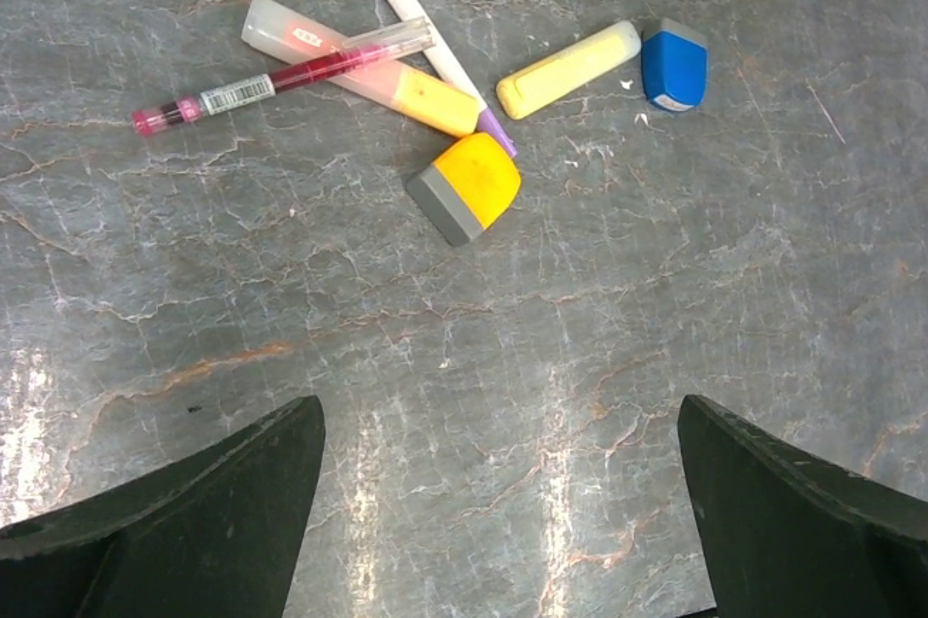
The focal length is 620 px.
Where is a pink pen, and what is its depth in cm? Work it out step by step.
Pixel: (404, 39)
Edge pixels: (132, 122), (430, 31)
Size in the image = sqrt((430 - 132)^2 + (122 - 31)^2) = 312 px
True size: about 13.9 cm
Distance = focal length * true size / size in the image = 620 * 13.9 / 312 = 27.6 cm
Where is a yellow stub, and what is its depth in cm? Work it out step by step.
Pixel: (475, 165)
Edge pixels: (456, 142), (507, 206)
Size in the image = sqrt((507 - 456)^2 + (206 - 142)^2) = 82 px
True size: about 4.2 cm
Distance = focal length * true size / size in the image = 620 * 4.2 / 82 = 31.8 cm
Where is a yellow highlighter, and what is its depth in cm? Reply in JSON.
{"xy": [567, 70], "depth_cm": 36.0}
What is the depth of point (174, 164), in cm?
26.5
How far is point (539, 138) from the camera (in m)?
0.37
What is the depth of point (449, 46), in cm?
33.9
